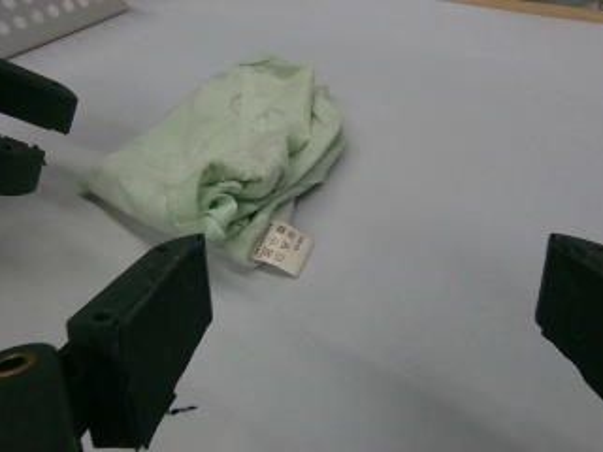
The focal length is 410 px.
Of the surface at (536,392) and the surface at (521,91), which has the smaller depth?

the surface at (536,392)

What is the distance between the camera and the surface at (364,422)? Answer in cm. A rough figure will do.

12 centimeters

The surface at (202,198) and the surface at (456,392): which of them is farther from the lens?

the surface at (202,198)

Seen from the camera, which is farther off, the surface at (217,129) or the surface at (451,419)?

the surface at (217,129)

